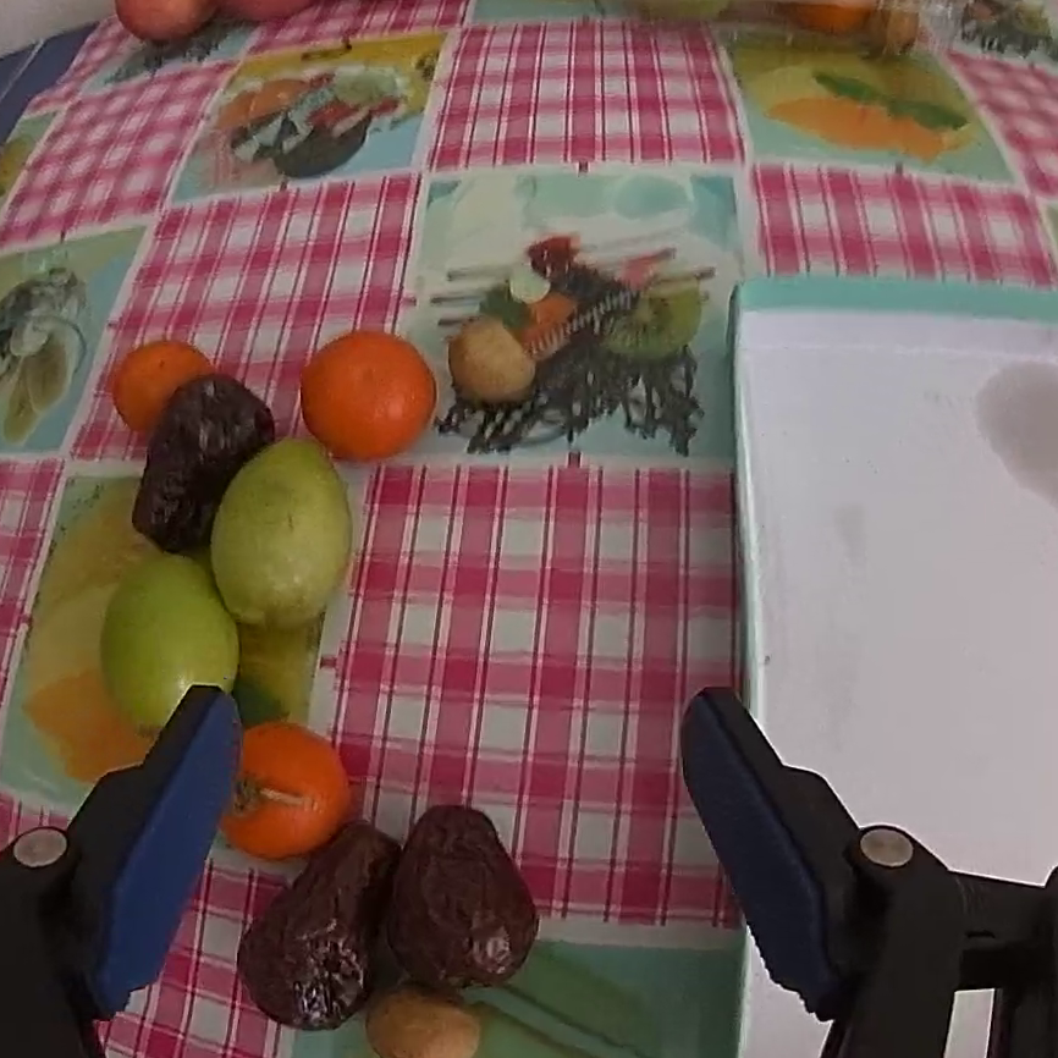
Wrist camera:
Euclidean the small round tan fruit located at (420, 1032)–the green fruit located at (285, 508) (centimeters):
13.4
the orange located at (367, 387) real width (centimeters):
3.7
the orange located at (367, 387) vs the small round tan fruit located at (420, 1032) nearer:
small round tan fruit
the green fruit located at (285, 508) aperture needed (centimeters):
3.6
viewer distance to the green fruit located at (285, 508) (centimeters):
18.9
